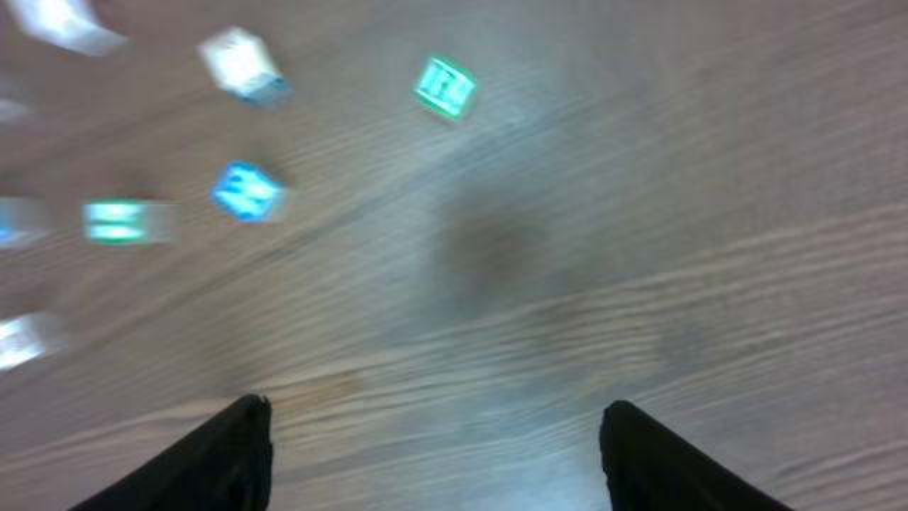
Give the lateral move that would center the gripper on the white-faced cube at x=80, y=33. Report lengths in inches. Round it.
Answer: Left by 9 inches
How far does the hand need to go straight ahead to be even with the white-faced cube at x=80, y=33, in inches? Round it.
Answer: 10 inches
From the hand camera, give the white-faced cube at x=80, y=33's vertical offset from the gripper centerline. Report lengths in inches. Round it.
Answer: Up by 3 inches
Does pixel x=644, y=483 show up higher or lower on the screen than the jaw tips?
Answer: Lower
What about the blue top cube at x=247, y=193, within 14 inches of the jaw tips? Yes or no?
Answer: Yes
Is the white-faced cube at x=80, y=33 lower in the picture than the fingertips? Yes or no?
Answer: No
